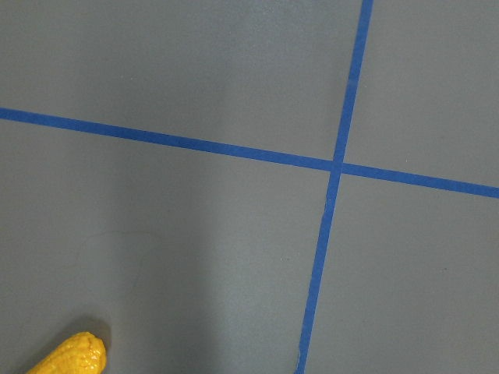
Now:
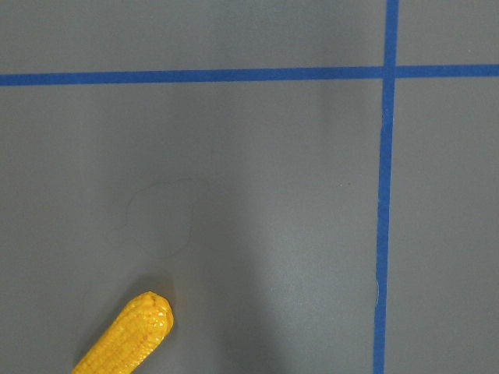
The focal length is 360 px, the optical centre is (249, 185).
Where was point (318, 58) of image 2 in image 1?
[277, 143]
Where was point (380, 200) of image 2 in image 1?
[312, 277]
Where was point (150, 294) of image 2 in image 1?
[87, 335]
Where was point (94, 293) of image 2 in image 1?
[33, 324]
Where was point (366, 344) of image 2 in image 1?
out of view
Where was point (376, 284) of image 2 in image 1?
[298, 351]
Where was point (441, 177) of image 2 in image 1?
[368, 265]
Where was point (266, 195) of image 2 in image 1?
[211, 258]
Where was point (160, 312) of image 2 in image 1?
[93, 356]
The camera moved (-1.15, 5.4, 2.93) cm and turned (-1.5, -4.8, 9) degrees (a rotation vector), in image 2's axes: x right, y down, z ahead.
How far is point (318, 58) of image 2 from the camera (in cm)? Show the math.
Same point in image 1: (277, 143)
Lens distortion: small
With the camera's turn undone = (277, 143) rotated by (1.5, 4.8, -9) degrees = (300, 127)
Disparity in y = 127 - 58 = 69 px
Pixels from centre = 127 - 185 = -58 px
Depth = (focal length × move down - pixels from centre × move ahead) / disparity = (360 × 5.4 - (-58) × 2.93) / 69 = (1944 - (-169.94)) / 69 = 2113.94 / 69 = 30.6 cm
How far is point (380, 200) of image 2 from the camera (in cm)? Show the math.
Same point in image 1: (312, 277)
Lens distortion: small
With the camera's turn undone = (312, 277) rotated by (1.5, 4.8, -9) degrees = (356, 255)
Disparity in y = 255 - 200 = 55 px
Pixels from centre = 255 - 185 = 70 px
Depth = (focal length × move down - pixels from centre × move ahead) / disparity = (360 × 5.4 - 70 × 2.93) / 55 = (1944 - 205.1) / 55 = 1738.9 / 55 = 31.6 cm
